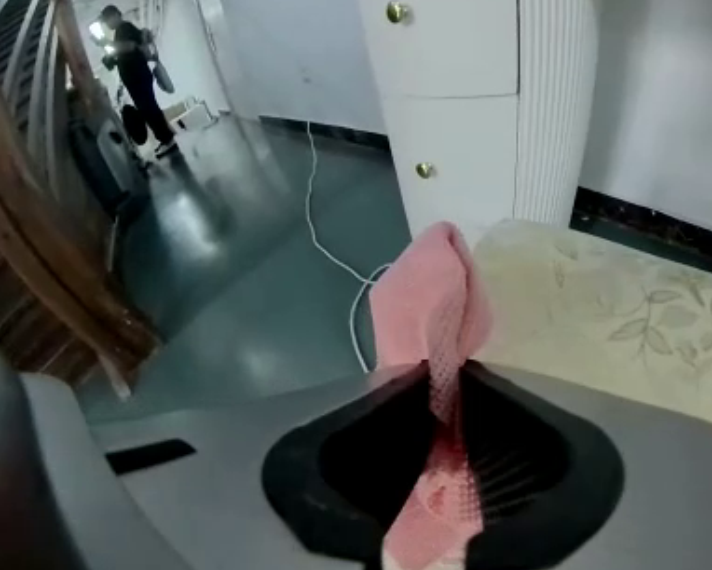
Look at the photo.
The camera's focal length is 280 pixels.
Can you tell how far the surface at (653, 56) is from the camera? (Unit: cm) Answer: 24 centimeters
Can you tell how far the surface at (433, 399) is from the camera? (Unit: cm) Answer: 11 centimeters
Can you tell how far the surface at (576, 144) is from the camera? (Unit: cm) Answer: 31 centimeters
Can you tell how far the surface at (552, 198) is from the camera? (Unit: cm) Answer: 38 centimeters
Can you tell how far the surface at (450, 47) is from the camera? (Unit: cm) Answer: 23 centimeters
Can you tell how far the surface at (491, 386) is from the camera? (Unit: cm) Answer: 8 centimeters
